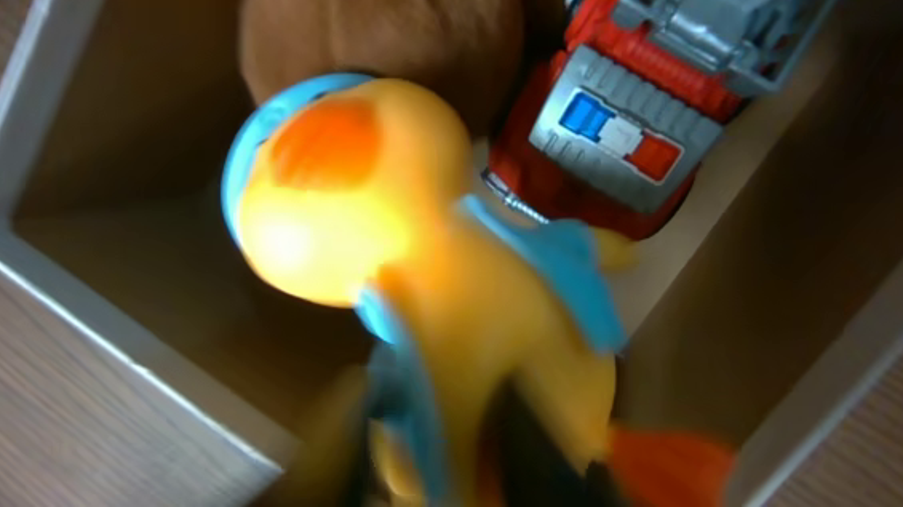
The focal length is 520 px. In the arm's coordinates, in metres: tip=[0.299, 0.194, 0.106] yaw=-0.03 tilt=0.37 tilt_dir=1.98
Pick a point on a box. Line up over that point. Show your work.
Box: at (780, 291)
Spot straight below the gripper: (428, 407)
Offset right in the image ≈ 0.080 m
Offset up in the image ≈ 0.014 m
Image right, in the arm's axes = (cos(yaw), sin(yaw)) = (cos(-0.03), sin(-0.03)) = (1.000, -0.030)
Image up, in the arm's axes = (-sin(yaw), cos(yaw)) = (0.030, 1.000)
Move = offset right × image right + offset up × image up = 0.080 × (1.000, -0.030) + 0.014 × (0.030, 1.000) = (0.080, 0.012) m
Target = tip + move = (0.299, 0.194) + (0.080, 0.012) = (0.379, 0.206) m
Length of the move = √(0.080² + 0.012²) = 0.081 m
Lined up to begin with (within 0.02 m)? 0.081 ≥ 0.02, so no
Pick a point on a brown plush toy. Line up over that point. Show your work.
Brown plush toy: at (390, 3)
Spot straight below the gripper: (428, 407)
Offset right in the image ≈ -0.014 m
Offset up in the image ≈ 0.082 m
Image right, in the arm's axes = (cos(yaw), sin(yaw)) = (cos(-0.03), sin(-0.03)) = (1.000, -0.030)
Image up, in the arm's axes = (-sin(yaw), cos(yaw)) = (0.030, 1.000)
Move = offset right × image right + offset up × image up = -0.014 × (1.000, -0.030) + 0.082 × (0.030, 1.000) = (-0.012, 0.082) m
Target = tip + move = (0.299, 0.194) + (-0.012, 0.082) = (0.287, 0.276) m
Length of the move = √((-0.012)² + 0.082²) = 0.083 m
Lined up to begin with (within 0.02 m)? 0.083 ≥ 0.02, so no
